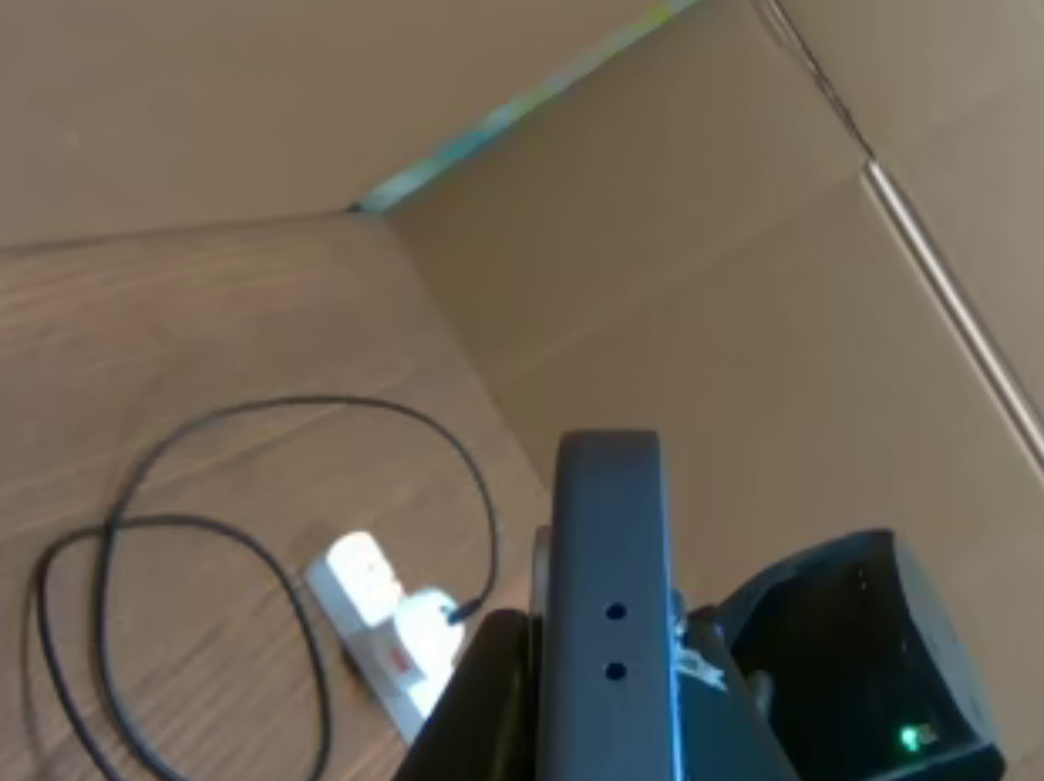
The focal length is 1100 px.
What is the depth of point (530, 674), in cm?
8.0
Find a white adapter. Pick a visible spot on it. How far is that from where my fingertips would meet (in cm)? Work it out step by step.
Where the fingertips would meet: pixel (607, 668), depth ≈ 9.5 cm
White adapter: pixel (395, 627), depth ≈ 70.4 cm
Forward = object depth − fingertip depth = 70.4 − 9.5 = 60.9 cm
Right of the fingertips ≈ -14.3 cm
Down from the fingertips ≈ 19.0 cm
Total distance = √(forward² + right² + down²) = √(60.9² + (-14.3)² + 19.0²) = 65.4 cm
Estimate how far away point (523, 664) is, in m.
0.081
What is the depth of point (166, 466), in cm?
67.5
